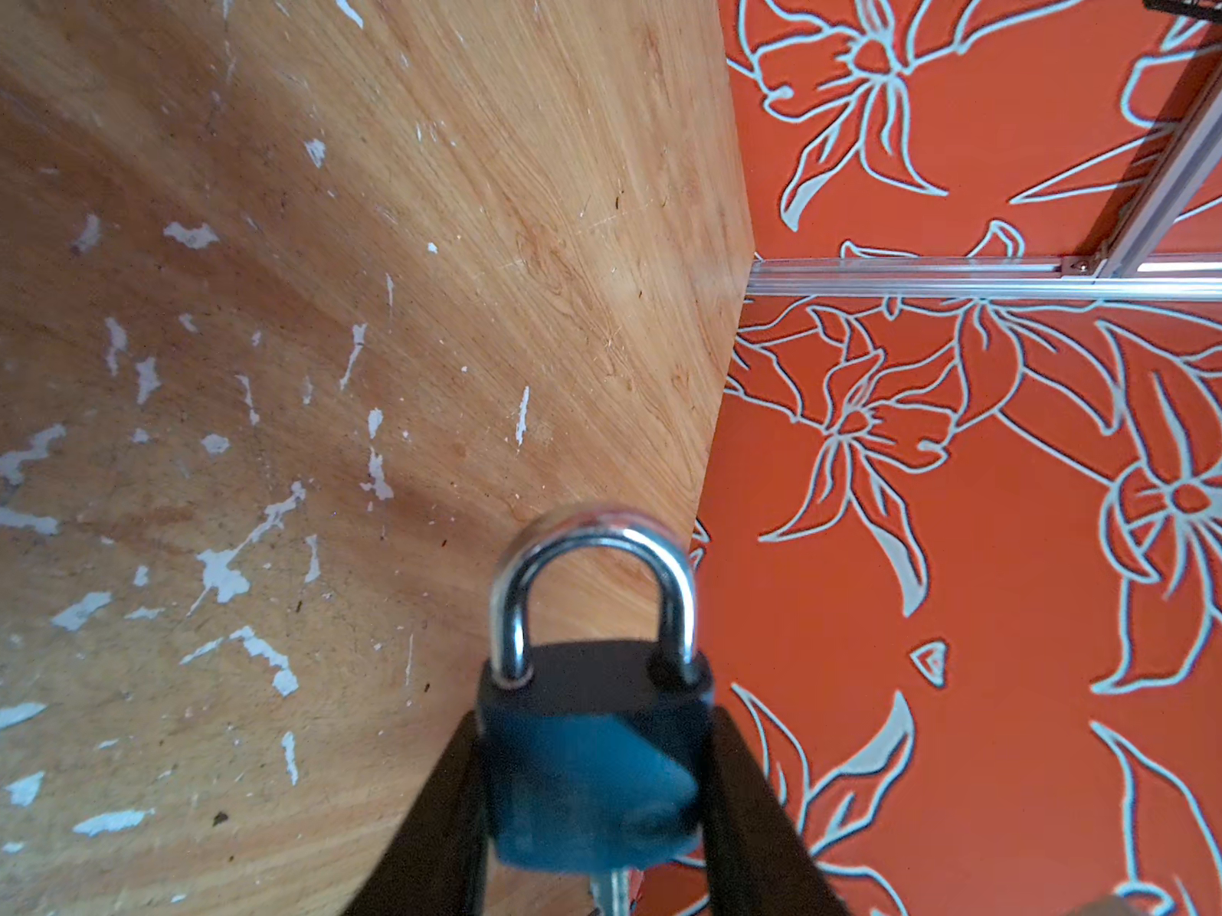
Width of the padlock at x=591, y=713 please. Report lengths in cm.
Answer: 3.7 centimetres
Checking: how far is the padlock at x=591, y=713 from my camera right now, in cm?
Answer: 7.6 centimetres
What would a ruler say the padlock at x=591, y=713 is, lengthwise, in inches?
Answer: 2.1 inches
